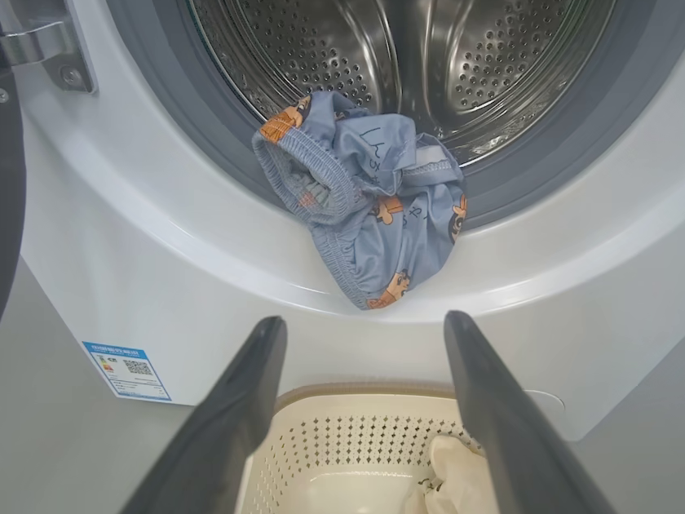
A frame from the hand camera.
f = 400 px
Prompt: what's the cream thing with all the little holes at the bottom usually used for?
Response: it's a basket, normally used for holding and carrying laundry.

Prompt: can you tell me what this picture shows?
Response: a two-fingered gripper is in front of an open white front-loading washing machine with a blue patterned garment hanging out of it, and a cream basket holding some pale cloth sits below.

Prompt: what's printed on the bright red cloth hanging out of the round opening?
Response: the cloth is actually light blue, not red, and it has orange-brown cartoon figures and some dark lettering on it.

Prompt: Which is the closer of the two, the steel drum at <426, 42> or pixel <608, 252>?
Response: Pixel <608, 252> is closest.

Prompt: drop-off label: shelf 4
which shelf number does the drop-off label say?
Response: it says shelf 4.

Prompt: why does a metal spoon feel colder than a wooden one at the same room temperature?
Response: metal conducts heat away from your hand faster than wood does.

